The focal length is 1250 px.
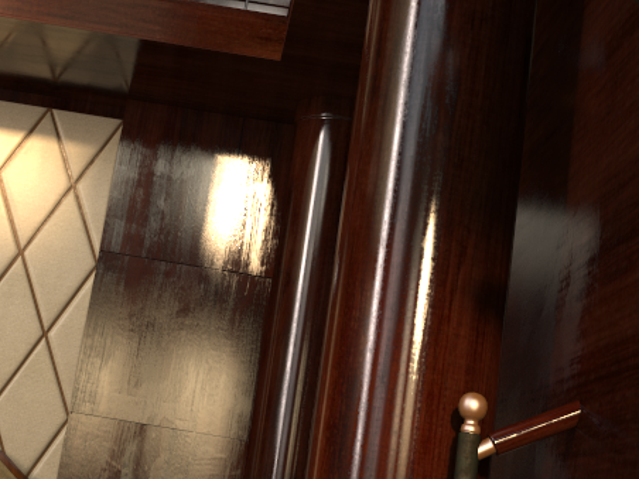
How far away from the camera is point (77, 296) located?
470 cm

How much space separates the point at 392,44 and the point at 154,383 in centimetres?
259

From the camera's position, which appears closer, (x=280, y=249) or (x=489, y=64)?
(x=489, y=64)

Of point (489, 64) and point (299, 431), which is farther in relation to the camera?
point (299, 431)

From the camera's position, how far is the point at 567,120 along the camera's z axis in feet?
7.69

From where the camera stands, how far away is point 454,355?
2089mm

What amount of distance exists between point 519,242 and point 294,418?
183cm

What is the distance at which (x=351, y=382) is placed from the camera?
6.88ft

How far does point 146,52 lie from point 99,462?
58.1 inches

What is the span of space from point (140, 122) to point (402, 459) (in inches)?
117

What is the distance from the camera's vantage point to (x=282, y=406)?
4238 mm

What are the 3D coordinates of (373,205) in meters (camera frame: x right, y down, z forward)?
(0.09, -0.06, 2.17)

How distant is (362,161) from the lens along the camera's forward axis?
2.22 m

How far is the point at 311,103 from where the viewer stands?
450cm

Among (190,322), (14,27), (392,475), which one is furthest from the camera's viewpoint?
(190,322)

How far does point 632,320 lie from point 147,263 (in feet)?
9.94

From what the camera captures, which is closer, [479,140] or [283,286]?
[479,140]

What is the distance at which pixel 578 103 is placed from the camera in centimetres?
229

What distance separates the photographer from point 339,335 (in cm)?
215

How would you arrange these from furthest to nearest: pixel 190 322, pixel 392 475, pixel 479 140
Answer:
pixel 190 322, pixel 479 140, pixel 392 475

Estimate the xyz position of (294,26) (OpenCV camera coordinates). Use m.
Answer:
(-0.08, -0.67, 3.90)

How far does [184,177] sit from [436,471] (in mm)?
2862

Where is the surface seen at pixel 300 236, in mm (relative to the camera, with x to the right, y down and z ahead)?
(-68, -10, 4382)
